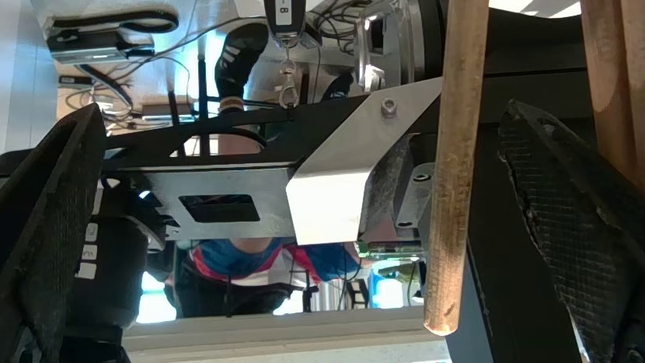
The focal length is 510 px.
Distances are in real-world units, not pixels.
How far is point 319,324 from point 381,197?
2.834 ft

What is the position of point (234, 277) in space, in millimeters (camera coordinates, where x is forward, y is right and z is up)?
(1453, -262, -276)

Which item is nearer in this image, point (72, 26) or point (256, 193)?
point (256, 193)

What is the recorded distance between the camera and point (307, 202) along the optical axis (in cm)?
33.7

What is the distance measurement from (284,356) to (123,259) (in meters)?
0.740

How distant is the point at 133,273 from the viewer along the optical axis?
1.108 feet

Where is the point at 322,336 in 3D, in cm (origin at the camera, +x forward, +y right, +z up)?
(109.4, -0.5, -32.9)

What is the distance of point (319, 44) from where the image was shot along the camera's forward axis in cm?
134.2

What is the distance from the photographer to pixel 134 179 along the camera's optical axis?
1.046 feet

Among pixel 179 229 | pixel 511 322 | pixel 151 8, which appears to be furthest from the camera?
pixel 151 8

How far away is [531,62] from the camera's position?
32.4 cm

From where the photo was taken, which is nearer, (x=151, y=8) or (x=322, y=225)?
(x=322, y=225)

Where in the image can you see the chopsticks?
(455, 96)

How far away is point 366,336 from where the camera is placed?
1100 mm

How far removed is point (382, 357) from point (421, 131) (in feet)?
2.756

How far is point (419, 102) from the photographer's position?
0.321m

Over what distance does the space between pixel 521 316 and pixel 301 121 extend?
16.3 cm

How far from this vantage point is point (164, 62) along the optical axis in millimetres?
1486
